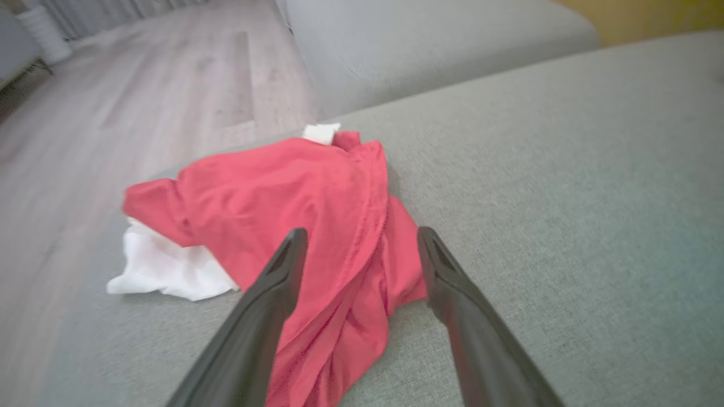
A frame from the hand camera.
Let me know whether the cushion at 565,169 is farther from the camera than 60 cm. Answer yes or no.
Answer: No.
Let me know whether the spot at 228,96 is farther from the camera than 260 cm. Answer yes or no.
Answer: No.
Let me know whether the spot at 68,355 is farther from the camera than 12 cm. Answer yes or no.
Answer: Yes.
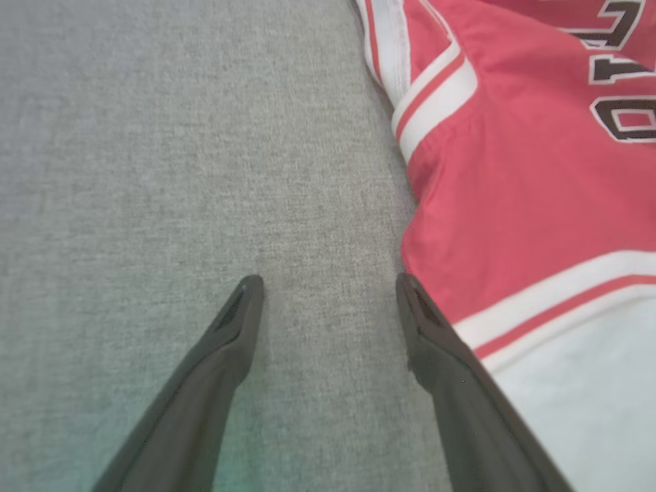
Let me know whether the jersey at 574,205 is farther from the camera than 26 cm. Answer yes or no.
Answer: No.
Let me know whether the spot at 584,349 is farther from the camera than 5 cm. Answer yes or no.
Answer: Yes.
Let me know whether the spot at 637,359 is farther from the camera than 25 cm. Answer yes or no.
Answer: No.
